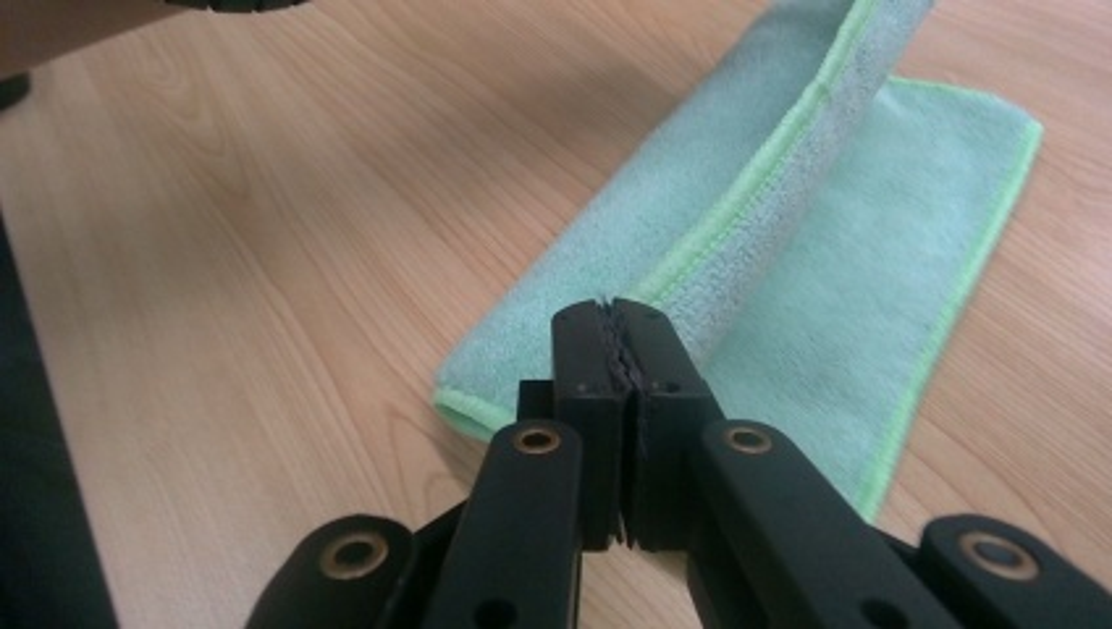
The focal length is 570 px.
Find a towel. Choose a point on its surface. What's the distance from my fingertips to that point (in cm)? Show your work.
Where the fingertips would meet: at (600, 347), depth ≈ 11.2 cm
Towel: at (798, 169), depth ≈ 17.9 cm
Forward = object depth - fingertip depth = 17.9 - 11.2 = 6.7 cm
Right of the fingertips ≈ 6.8 cm
Down from the fingertips ≈ -5.2 cm
Total distance = sqrt(forward^2 + right^2 + down^2) = sqrt(6.7^2 + 6.8^2 + (-5.2)^2) = 10.9 cm
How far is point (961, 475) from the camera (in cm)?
17.4
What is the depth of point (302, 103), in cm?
30.2
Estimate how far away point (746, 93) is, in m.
0.246
